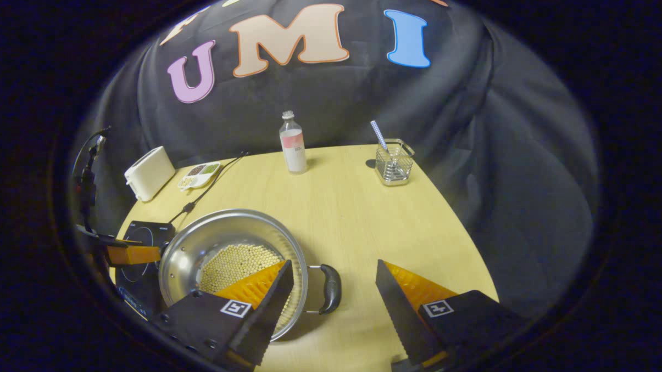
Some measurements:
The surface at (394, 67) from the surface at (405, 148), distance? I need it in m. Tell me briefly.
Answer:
Around 0.337 metres.
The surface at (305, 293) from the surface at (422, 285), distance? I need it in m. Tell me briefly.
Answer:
Around 0.127 metres.
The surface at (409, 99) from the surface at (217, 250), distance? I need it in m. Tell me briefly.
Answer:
Around 0.726 metres.
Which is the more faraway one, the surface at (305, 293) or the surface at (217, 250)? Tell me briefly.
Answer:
The surface at (217, 250) is farther.
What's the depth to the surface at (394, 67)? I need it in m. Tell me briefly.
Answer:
Estimated at 0.425 metres.
